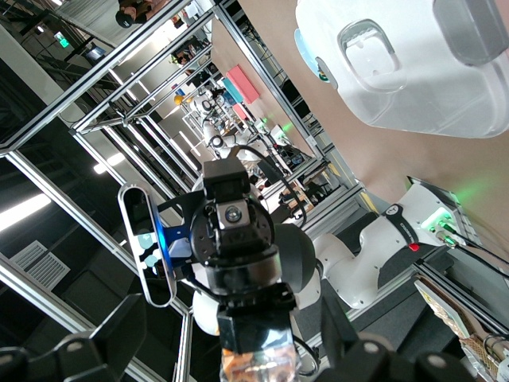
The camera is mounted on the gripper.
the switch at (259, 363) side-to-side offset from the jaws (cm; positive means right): 1.5
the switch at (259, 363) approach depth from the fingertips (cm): 9.9
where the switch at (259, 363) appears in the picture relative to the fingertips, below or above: below
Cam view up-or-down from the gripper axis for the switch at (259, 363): down
